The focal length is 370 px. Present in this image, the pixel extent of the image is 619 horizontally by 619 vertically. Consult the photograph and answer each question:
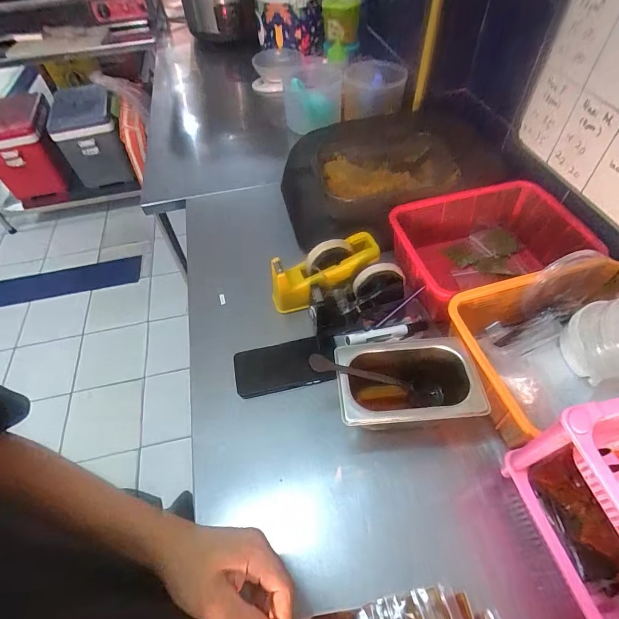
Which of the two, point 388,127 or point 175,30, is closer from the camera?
point 388,127

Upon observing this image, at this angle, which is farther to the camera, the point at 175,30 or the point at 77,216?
the point at 77,216

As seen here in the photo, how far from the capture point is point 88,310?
1.809m

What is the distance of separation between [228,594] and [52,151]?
8.327 ft

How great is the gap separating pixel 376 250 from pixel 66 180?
2.336 metres

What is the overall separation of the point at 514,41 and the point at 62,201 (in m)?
2.497

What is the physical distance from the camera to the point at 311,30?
4.265 ft

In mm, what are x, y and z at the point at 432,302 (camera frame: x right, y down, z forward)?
(206, -11, 613)

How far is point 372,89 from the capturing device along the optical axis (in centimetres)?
100.5

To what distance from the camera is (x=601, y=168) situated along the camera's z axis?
575 mm

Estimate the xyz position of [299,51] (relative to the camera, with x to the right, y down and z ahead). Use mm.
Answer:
(-39, -986, 1399)

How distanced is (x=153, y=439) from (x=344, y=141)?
1.258 metres

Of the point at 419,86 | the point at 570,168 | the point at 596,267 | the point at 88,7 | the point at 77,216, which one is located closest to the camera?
the point at 596,267

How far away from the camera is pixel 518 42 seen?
77.4cm

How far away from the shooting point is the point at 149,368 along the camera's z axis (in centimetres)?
159.4

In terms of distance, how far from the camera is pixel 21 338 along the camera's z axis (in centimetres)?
170.4

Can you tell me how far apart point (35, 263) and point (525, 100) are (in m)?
2.680

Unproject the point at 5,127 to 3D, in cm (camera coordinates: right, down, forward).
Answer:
(-167.6, -100.1, 201.9)

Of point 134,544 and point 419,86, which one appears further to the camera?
point 419,86

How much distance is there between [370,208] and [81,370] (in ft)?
4.875

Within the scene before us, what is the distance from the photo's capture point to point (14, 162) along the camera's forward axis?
77.49 inches

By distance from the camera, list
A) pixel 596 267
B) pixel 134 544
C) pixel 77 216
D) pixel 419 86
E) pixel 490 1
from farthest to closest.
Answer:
pixel 77 216 > pixel 419 86 > pixel 490 1 > pixel 596 267 > pixel 134 544

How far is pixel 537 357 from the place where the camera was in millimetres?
551
